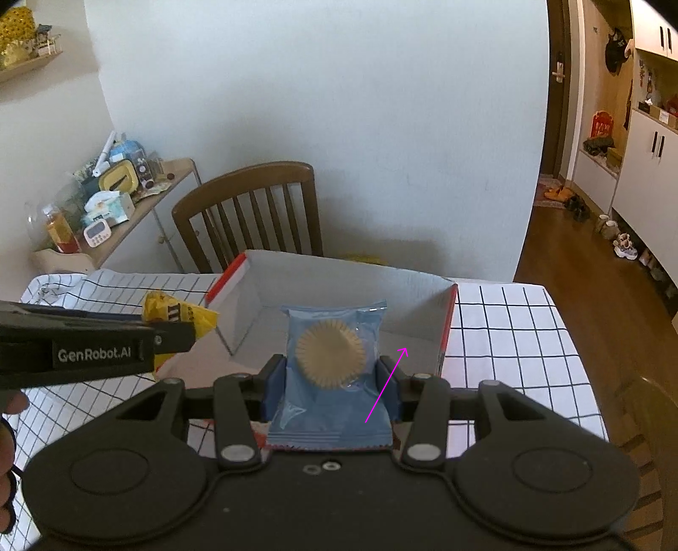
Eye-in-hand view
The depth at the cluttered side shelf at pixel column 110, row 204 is 0.719 m.
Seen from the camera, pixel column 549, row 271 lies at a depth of 1.501 m.
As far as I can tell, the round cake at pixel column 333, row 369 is 0.127 m from the camera.
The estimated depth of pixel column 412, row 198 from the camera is 1.070 m.
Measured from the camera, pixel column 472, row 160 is 0.931 m away.
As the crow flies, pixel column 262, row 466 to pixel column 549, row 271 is 1.923 m.
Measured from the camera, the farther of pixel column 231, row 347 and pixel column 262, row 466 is pixel column 231, row 347.
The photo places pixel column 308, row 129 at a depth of 0.937 m.
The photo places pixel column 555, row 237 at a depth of 1.714 m.
